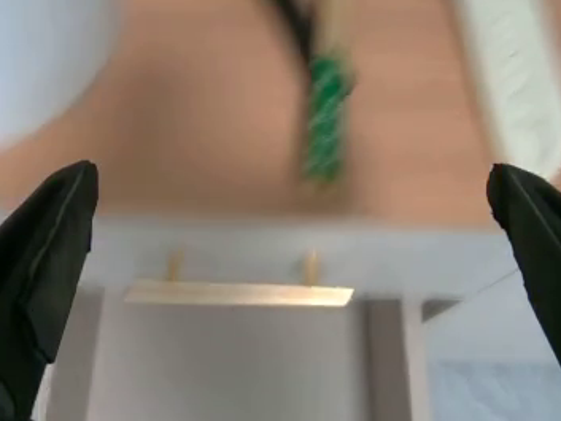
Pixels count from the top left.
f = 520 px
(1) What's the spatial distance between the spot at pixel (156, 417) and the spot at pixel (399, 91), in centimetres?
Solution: That's roughly 46.0 centimetres.
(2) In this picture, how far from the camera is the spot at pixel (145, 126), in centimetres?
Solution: Approximately 25.9 centimetres.
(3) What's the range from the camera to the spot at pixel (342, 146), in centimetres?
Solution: I'd estimate 26.6 centimetres.
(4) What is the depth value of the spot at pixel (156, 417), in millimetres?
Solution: It's roughly 576 millimetres from the lens.
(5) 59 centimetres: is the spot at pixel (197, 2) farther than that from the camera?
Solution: No
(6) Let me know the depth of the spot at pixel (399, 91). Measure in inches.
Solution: Its depth is about 11.2 inches.
